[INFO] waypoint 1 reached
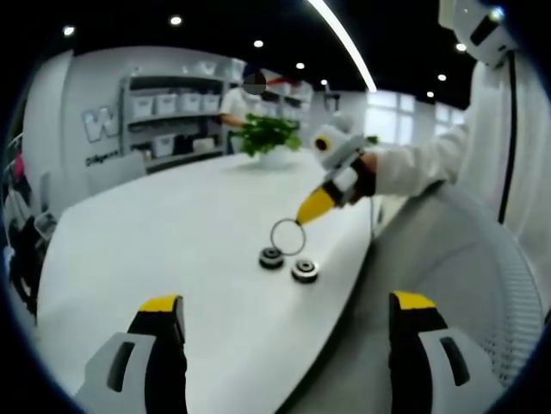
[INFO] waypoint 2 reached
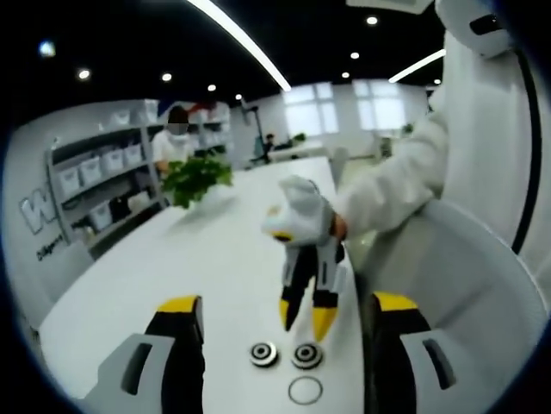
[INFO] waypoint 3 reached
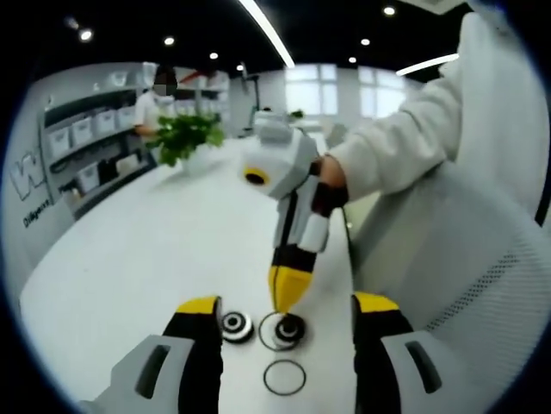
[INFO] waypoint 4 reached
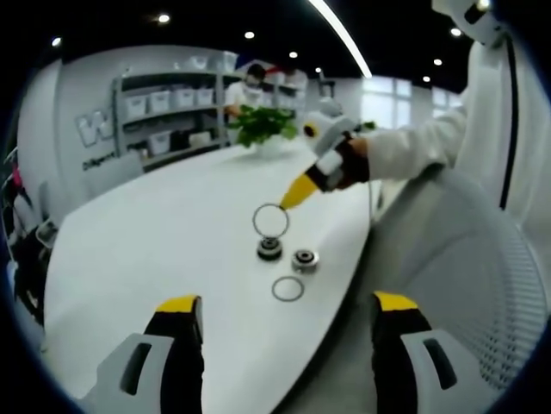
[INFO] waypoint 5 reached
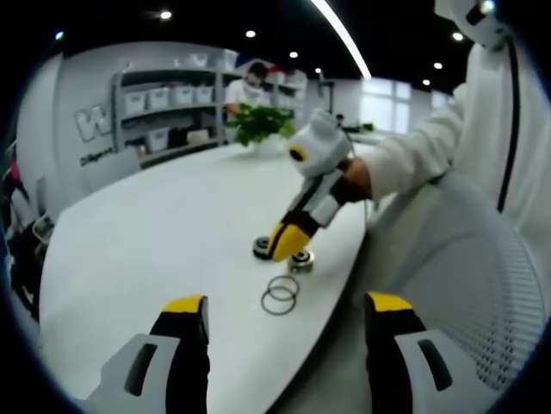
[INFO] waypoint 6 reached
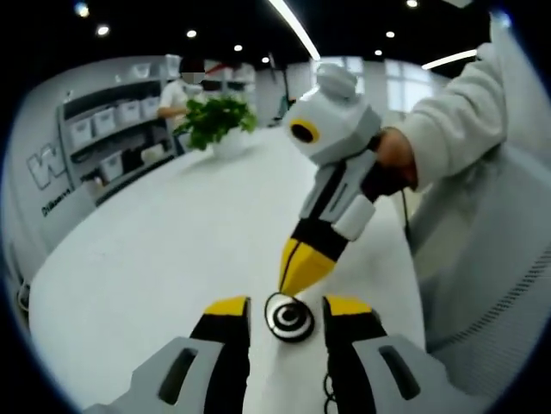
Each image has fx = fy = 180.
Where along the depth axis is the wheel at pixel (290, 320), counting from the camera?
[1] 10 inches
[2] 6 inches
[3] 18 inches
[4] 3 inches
2
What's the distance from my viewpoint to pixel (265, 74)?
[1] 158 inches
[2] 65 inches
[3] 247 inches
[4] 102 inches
1
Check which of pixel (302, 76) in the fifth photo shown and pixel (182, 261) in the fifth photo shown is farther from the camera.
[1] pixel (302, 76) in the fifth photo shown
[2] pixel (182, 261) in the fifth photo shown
1
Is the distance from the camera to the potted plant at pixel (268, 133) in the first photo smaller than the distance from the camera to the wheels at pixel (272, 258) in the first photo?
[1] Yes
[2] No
2
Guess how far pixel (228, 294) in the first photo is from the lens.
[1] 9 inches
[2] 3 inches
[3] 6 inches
1
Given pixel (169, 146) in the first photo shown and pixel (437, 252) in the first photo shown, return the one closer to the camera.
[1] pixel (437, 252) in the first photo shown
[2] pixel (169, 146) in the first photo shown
1
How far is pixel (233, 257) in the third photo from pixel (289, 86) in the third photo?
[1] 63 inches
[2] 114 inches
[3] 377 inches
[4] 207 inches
4
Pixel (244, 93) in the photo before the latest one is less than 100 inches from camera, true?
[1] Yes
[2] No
1
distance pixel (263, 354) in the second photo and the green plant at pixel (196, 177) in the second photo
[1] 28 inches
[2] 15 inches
1
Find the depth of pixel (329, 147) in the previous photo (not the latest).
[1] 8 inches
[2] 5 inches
1
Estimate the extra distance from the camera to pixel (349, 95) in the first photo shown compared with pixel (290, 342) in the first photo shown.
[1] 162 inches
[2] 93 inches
1
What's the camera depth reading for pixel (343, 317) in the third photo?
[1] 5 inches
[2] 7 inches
2
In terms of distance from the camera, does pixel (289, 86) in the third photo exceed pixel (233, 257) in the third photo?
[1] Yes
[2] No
1
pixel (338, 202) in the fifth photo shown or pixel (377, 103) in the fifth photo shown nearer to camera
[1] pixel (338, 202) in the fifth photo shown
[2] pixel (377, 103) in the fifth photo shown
1
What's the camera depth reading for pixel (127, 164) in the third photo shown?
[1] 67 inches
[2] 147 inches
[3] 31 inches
1
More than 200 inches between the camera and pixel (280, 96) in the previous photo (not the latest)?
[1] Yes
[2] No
2
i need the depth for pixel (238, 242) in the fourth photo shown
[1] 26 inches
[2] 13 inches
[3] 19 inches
2
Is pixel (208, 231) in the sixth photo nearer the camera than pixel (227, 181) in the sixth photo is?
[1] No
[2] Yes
2
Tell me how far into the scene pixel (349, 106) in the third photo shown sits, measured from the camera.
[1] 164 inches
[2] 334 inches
1
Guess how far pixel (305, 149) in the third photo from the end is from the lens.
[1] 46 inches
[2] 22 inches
1
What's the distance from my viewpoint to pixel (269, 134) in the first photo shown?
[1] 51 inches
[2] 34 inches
2
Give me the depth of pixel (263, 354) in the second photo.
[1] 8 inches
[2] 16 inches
1
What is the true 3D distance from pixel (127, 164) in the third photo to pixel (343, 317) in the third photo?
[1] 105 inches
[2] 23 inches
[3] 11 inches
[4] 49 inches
1
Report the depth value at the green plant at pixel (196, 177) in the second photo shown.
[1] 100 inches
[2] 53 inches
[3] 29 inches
3
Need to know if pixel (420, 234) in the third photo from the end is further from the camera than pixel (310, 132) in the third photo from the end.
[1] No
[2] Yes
1
